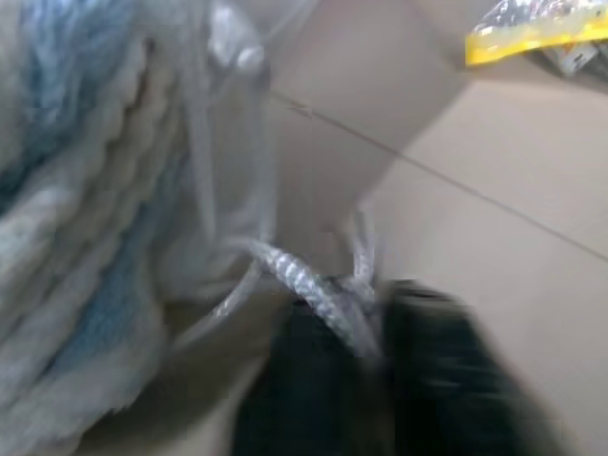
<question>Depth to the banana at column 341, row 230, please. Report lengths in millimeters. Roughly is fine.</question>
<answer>I can't see the banana here.</answer>
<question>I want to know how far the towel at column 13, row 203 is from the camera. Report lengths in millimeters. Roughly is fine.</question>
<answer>About 58 mm</answer>
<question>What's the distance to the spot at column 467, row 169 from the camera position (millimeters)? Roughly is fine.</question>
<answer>About 147 mm</answer>
